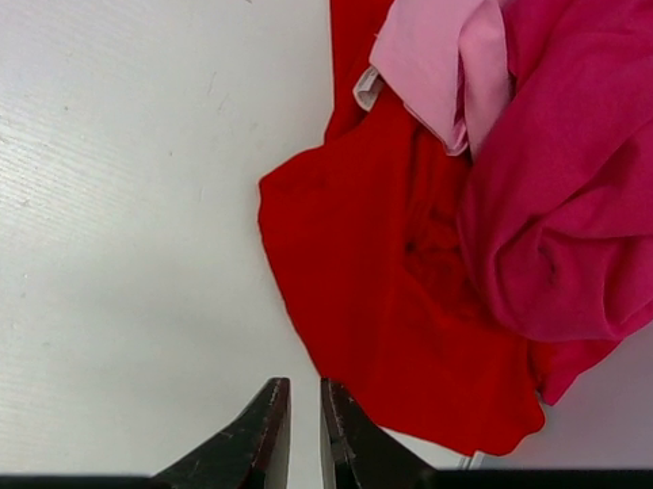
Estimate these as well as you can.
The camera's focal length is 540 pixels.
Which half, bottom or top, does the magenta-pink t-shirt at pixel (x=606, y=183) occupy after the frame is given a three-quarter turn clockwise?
top

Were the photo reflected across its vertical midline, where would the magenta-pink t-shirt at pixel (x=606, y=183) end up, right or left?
left

